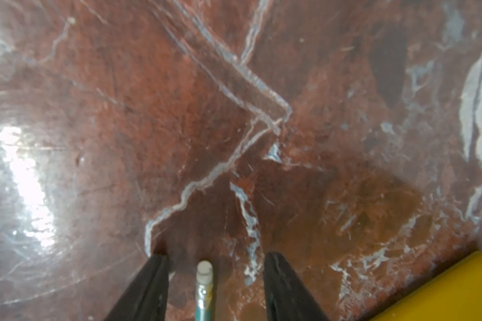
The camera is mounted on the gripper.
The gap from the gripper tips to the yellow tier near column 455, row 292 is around 13.0 centimeters.
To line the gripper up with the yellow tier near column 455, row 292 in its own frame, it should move 12.5 centimeters to the right and 3.3 centimeters down.
